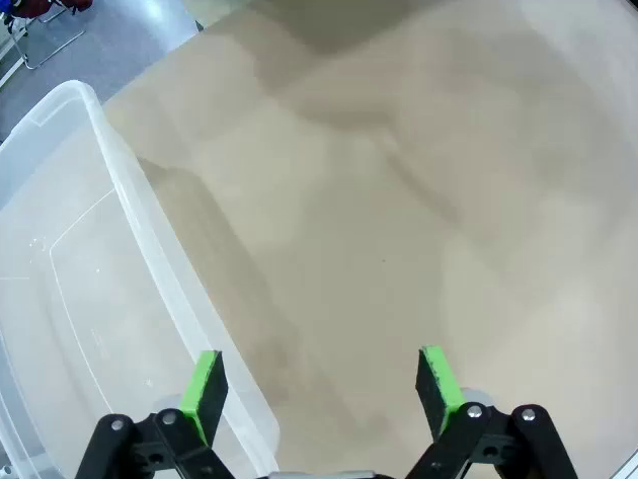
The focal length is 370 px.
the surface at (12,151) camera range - 223 millimetres
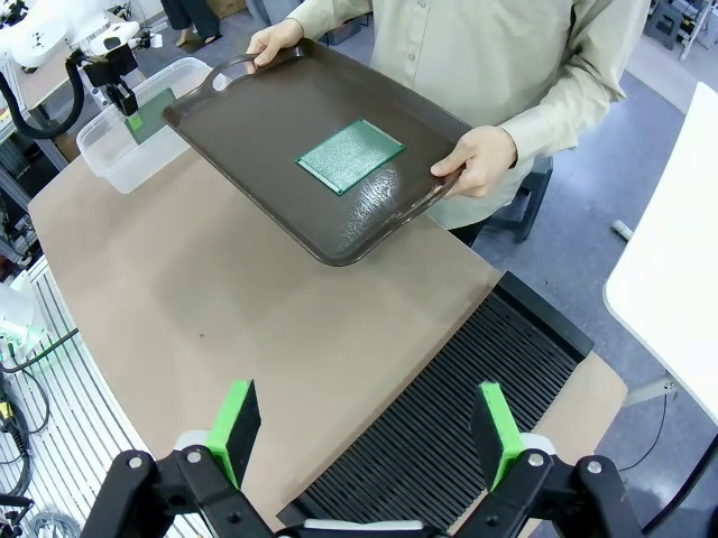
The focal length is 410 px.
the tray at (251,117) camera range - 557 millimetres
